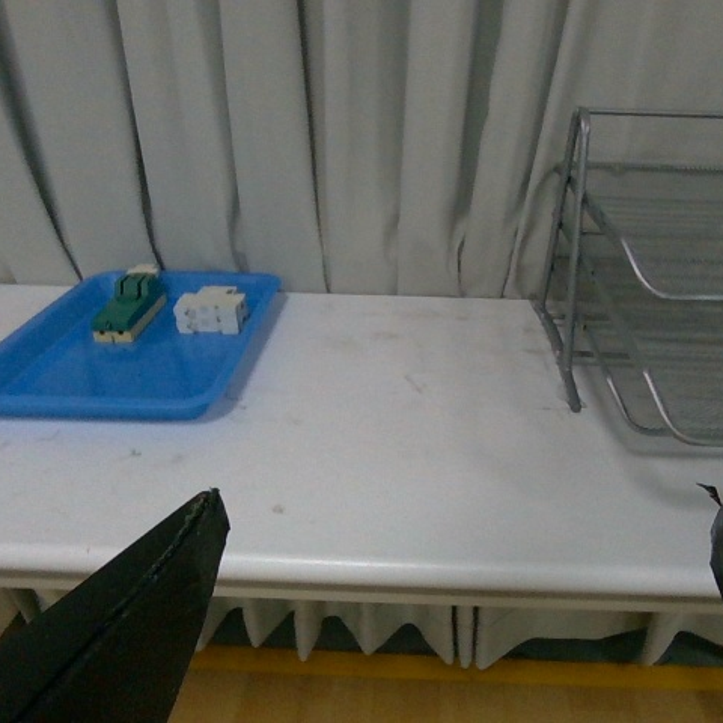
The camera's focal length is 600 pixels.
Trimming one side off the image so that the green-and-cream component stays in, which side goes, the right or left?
right
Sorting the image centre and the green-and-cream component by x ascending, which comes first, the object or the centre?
the object
